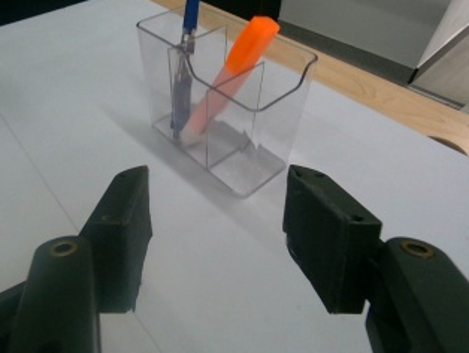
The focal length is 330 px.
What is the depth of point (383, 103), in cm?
37.2
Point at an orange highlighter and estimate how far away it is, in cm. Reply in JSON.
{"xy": [239, 57], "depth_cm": 22.8}
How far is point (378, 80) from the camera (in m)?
0.407
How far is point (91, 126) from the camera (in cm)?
32.7
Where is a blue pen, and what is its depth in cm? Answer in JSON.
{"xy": [191, 14], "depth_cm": 26.6}
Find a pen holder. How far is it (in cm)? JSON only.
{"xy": [262, 136], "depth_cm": 21.8}
